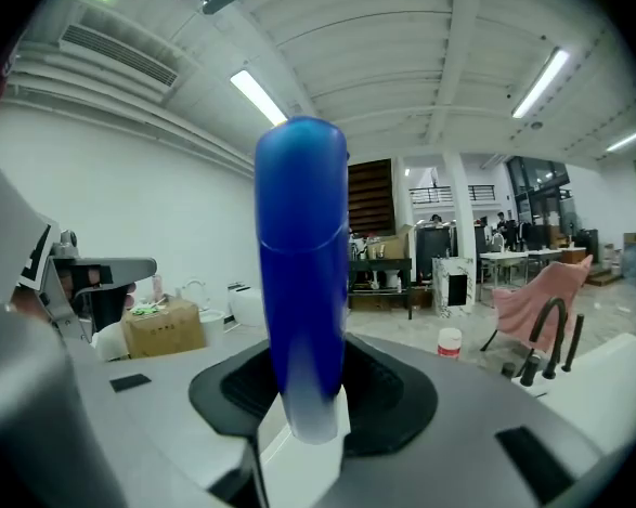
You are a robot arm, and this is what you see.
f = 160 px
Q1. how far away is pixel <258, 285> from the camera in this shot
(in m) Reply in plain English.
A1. About 3.08 m.

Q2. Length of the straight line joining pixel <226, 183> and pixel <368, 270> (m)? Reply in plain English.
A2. Roughly 2.66 m in a straight line.

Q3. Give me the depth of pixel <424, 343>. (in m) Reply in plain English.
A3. 1.44 m from the camera.

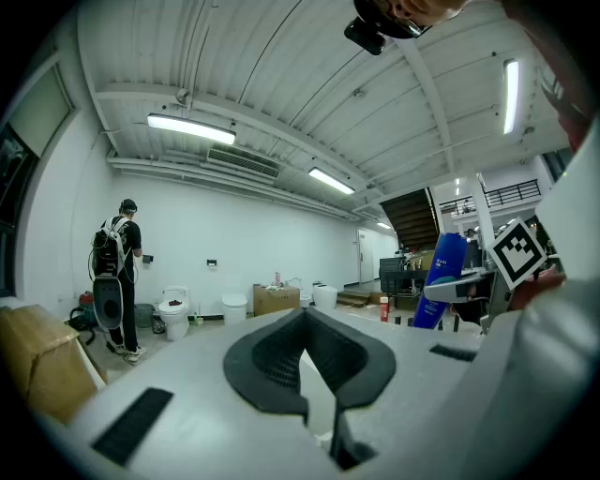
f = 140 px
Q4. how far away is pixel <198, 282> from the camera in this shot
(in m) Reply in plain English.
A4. About 2.14 m.

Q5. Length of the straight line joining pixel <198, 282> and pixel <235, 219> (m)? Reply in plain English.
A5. Roughly 1.40 m in a straight line.

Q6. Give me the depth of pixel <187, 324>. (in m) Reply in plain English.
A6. 1.59 m from the camera.

